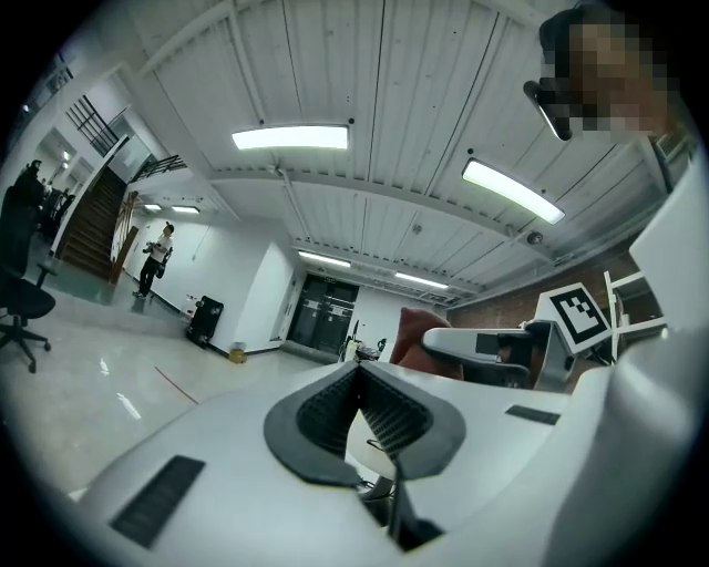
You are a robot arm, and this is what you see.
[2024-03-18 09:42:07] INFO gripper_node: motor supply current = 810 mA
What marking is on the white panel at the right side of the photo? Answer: It has a black-and-white square marker printed on it, like a fiducial tag.
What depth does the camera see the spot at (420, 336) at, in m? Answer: It's 0.17 metres away.
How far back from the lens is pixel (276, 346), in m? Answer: Pixel (276, 346) sits about 4.07 metres away.
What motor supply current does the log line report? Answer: The log line reports a motor supply current of 810 mA.
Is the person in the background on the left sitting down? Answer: No, they are standing.
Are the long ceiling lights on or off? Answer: They are on.
